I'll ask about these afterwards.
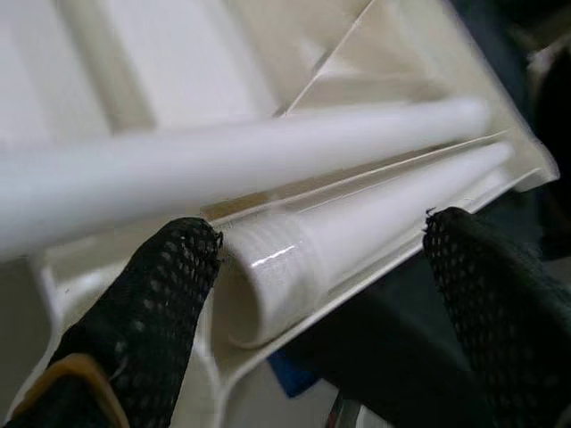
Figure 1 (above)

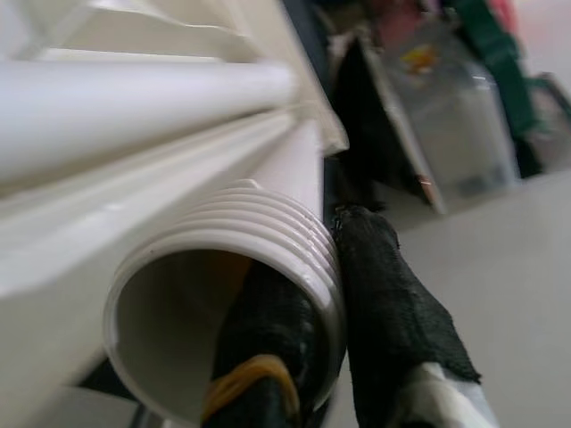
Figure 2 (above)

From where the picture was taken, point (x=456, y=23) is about 731 mm away.
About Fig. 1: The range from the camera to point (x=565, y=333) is 54 mm.
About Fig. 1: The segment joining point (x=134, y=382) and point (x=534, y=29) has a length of 1145 mm.
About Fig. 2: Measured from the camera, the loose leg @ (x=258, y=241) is 61 mm away.
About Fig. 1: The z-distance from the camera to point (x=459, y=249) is 82 mm.
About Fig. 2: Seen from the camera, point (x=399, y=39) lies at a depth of 796 mm.
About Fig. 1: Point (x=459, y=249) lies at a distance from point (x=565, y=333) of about 29 mm.
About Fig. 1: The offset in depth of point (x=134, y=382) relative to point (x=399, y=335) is -164 mm.
